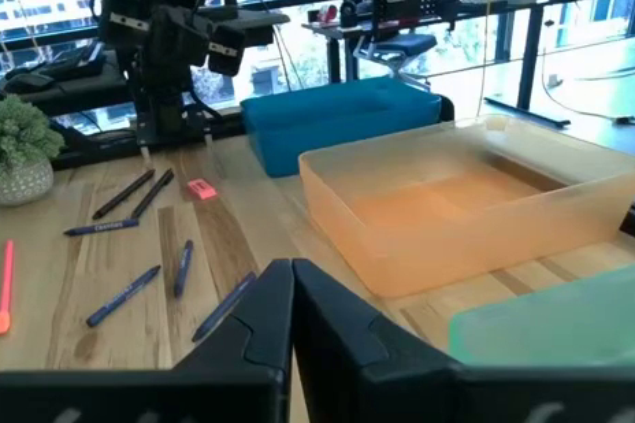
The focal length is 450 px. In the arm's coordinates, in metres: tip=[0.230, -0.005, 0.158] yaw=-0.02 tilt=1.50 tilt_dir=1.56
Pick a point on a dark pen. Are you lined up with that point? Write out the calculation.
Dark pen: pixel (137, 286)
Spot straight below the gripper: below the image
Error right in the image ≈ -0.142 m
Error up in the image ≈ 0.246 m
Image right, in the arm's axes = (cos(yaw), sin(yaw)) = (cos(-0.02), sin(-0.02)) = (1.000, -0.020)
Image up, in the arm's axes = (-sin(yaw), cos(yaw)) = (0.020, 1.000)
Move = error right · image right + error up · image up = -0.142 · (1.000, -0.020) + 0.246 · (0.020, 1.000) = (-0.137, 0.249) m
Target = tip + move = (0.230, -0.005) + (-0.137, 0.249) = (0.093, 0.244) m
Distance to move = √((-0.137)² + 0.249²) = 0.284 m
Lined up (within 0.02 m)? 0.284 ≥ 0.02, so no
